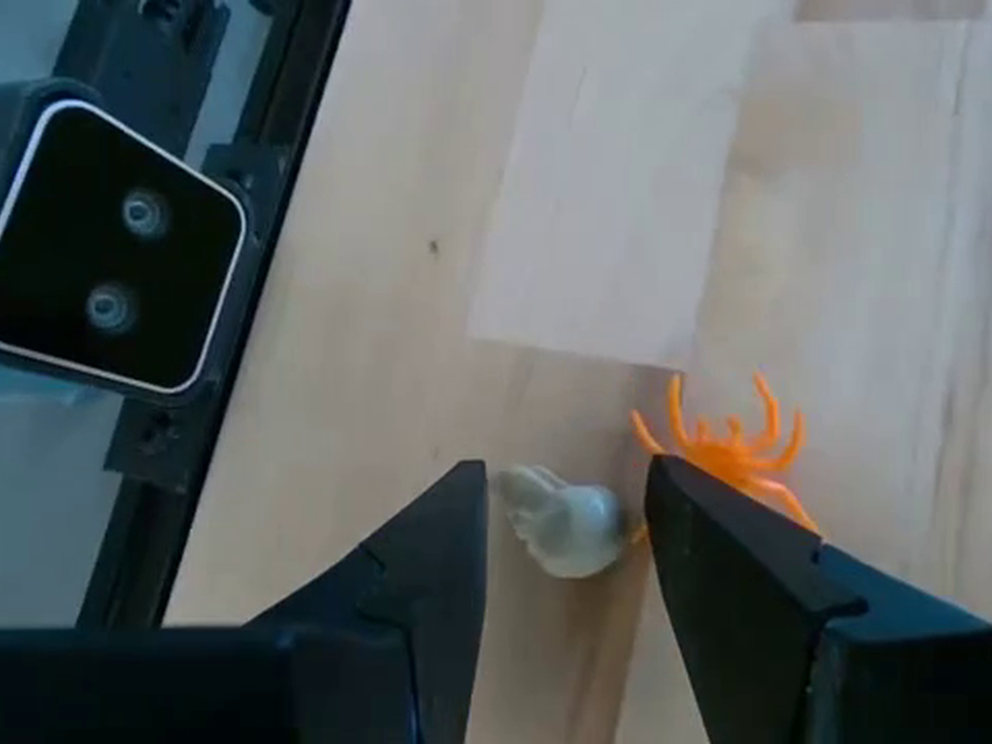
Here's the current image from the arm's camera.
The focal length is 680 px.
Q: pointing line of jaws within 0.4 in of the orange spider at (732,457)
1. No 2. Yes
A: 1
